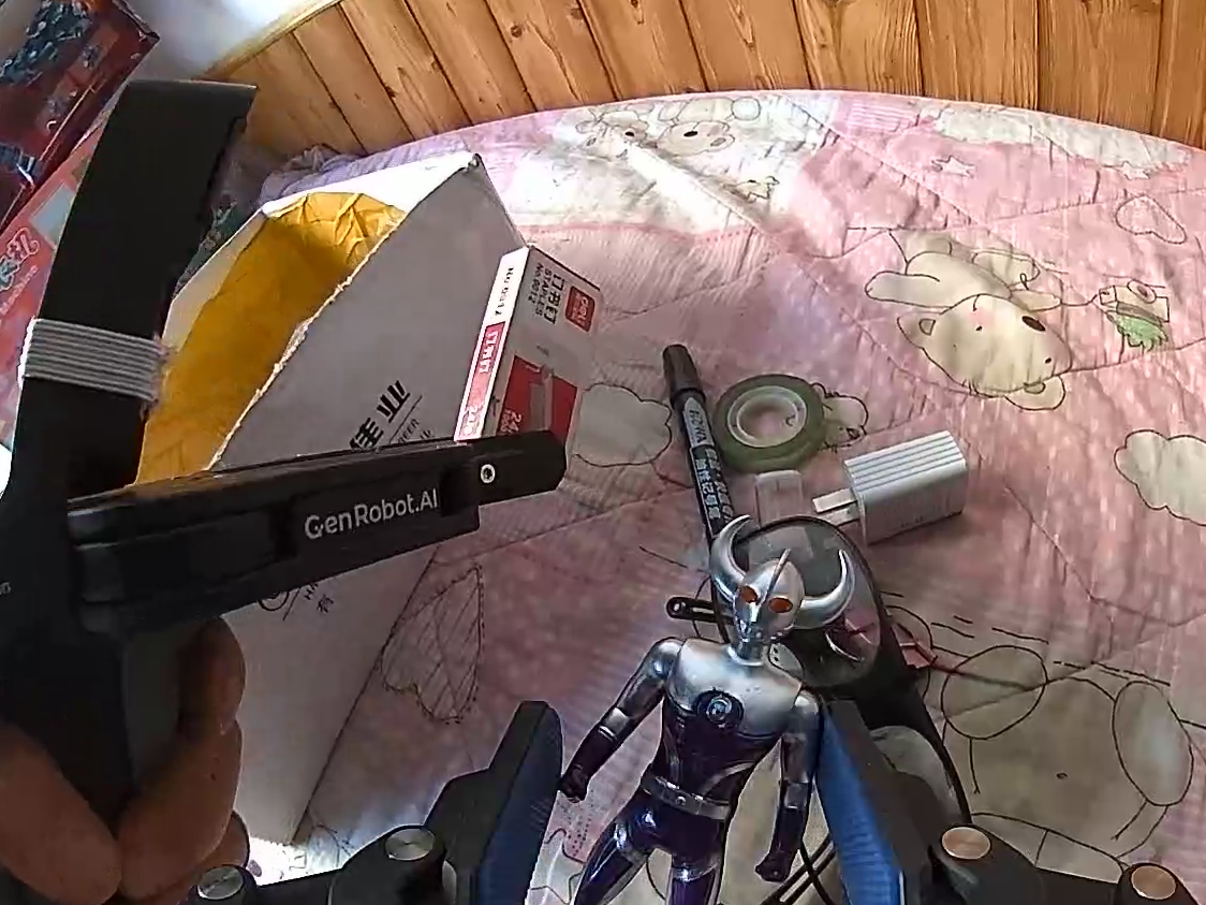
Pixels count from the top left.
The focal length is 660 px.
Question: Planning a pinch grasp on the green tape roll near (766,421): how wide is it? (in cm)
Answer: 4.8 cm

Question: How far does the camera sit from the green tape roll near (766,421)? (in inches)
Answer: 10.8 in

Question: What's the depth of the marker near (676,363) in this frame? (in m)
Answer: 0.299 m

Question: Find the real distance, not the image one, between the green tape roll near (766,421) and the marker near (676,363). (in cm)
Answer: 5.5 cm

